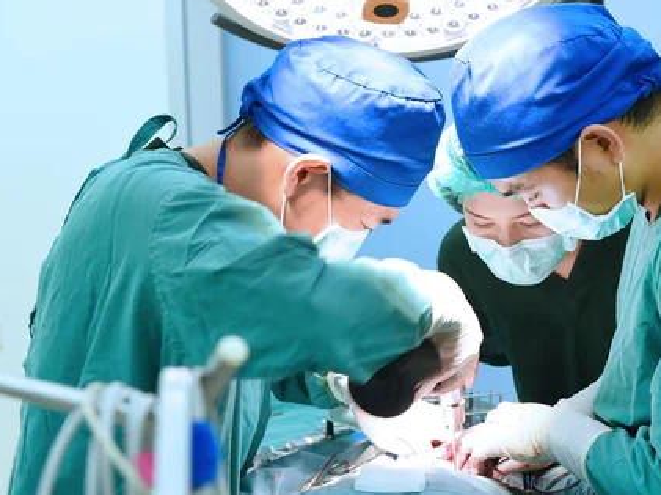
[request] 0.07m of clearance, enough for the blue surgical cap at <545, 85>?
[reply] no
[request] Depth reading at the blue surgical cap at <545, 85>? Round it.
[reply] The blue surgical cap at <545, 85> sits about 1.5m away.
